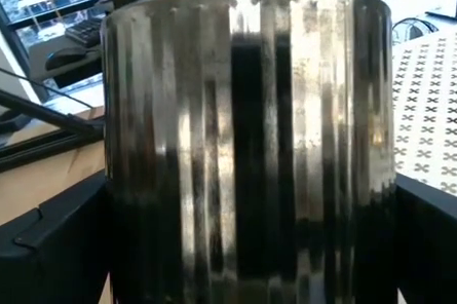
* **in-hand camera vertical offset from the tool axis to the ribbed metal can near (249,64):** up by 4.3 cm
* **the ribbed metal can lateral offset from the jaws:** left by 0.5 cm
